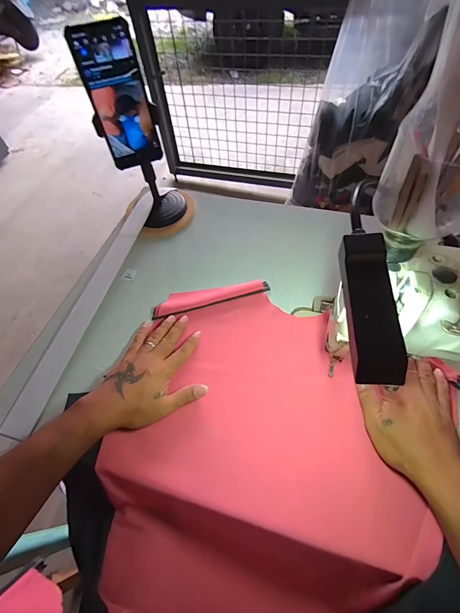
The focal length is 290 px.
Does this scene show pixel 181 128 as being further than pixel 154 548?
Yes

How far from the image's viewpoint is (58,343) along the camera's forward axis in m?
0.447

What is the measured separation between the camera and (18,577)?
0.575m

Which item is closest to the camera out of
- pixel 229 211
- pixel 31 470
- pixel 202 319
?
pixel 31 470

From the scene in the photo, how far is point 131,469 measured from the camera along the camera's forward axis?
1.176ft

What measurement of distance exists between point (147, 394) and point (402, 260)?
0.314m

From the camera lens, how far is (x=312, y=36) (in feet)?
3.977

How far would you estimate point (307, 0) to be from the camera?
1140 millimetres

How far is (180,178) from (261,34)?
0.853 metres

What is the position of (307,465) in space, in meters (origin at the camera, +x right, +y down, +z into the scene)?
(0.102, 0.208, 0.377)

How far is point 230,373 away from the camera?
0.421m

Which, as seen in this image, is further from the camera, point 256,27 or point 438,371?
point 256,27

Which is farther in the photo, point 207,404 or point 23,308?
point 23,308

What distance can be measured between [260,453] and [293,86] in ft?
5.232

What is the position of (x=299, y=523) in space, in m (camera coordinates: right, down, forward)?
(0.085, 0.265, 0.352)

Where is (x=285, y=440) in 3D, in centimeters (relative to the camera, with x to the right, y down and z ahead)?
(7.6, 18.3, 39.5)

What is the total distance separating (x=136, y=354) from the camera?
1.361 ft

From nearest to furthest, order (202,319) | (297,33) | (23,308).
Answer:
(202,319) → (297,33) → (23,308)

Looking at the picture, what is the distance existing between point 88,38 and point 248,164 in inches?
59.31

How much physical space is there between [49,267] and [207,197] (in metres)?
1.288

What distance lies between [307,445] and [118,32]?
0.592m

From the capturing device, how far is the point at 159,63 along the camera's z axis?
1.432 meters

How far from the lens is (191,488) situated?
372 millimetres
